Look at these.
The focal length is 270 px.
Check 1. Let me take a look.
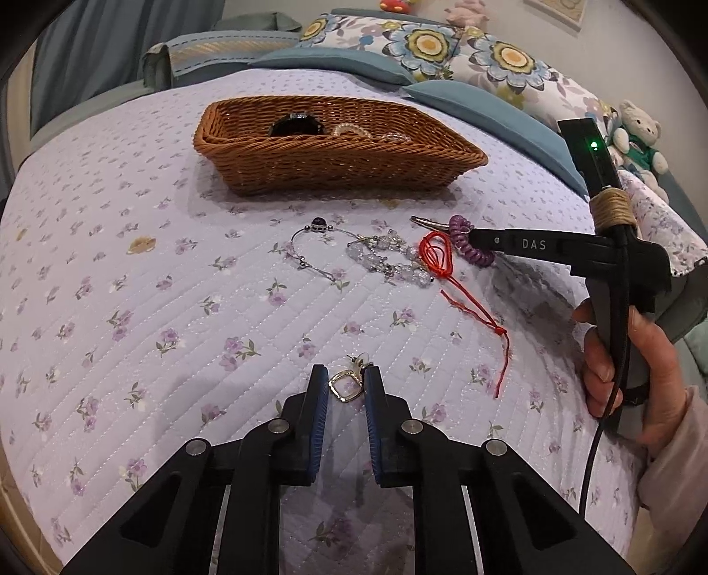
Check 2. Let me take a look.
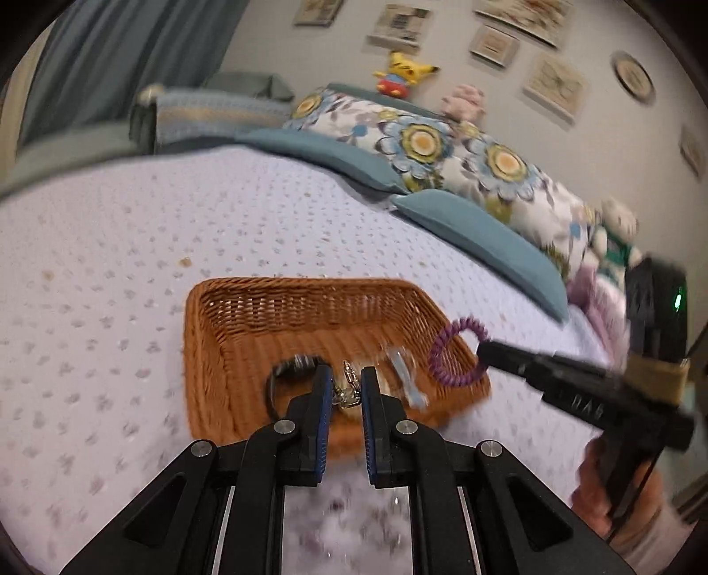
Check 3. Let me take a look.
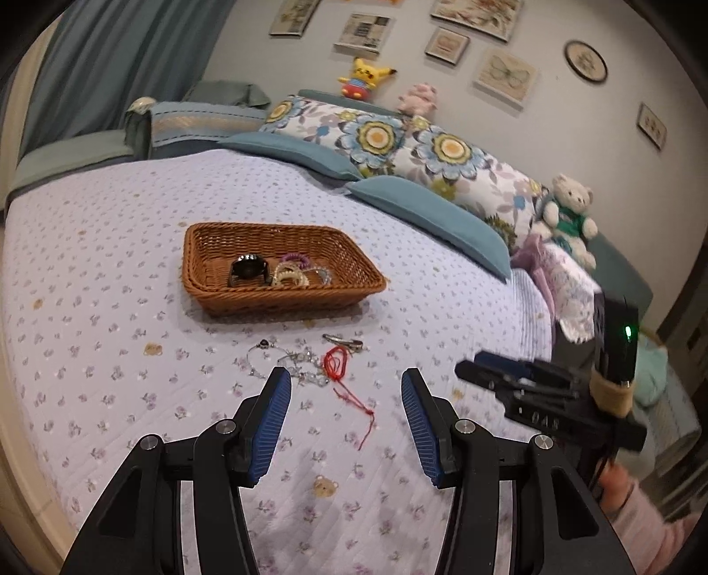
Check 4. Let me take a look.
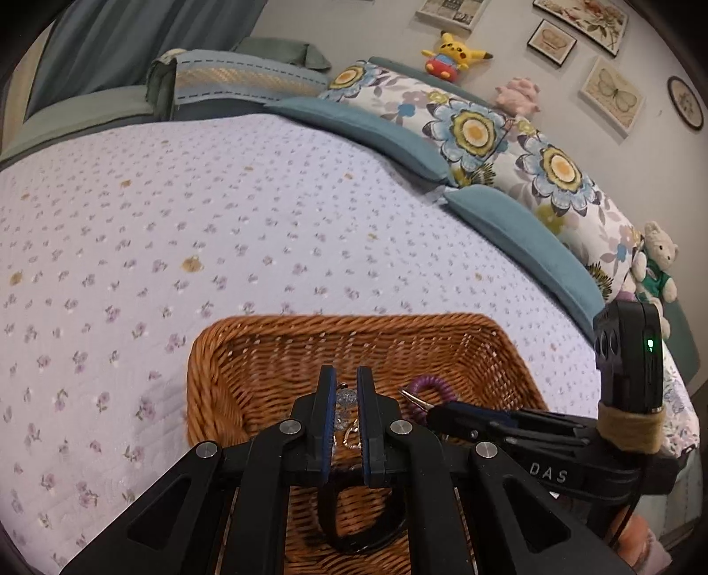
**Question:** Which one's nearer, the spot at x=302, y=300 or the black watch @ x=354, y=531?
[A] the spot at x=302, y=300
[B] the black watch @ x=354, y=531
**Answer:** B

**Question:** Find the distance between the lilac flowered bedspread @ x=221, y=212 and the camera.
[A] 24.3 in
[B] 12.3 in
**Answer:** B

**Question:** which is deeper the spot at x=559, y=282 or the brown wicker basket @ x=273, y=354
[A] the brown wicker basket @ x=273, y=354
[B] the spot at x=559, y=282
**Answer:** B

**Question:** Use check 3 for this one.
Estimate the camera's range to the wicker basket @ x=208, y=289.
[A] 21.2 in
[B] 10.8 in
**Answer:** B

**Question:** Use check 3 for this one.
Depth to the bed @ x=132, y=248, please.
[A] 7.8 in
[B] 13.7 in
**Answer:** B

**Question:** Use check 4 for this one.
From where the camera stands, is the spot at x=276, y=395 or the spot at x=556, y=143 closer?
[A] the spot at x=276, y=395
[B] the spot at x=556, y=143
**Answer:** A

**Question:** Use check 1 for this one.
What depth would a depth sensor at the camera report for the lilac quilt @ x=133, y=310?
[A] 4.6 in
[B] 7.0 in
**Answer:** A

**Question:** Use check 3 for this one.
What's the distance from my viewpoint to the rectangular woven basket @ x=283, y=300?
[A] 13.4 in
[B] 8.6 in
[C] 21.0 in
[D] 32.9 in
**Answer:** A

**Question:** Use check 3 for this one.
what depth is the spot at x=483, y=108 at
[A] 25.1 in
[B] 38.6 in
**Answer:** B

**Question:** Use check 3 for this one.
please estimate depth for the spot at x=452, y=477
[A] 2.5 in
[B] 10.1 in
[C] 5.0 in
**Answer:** A

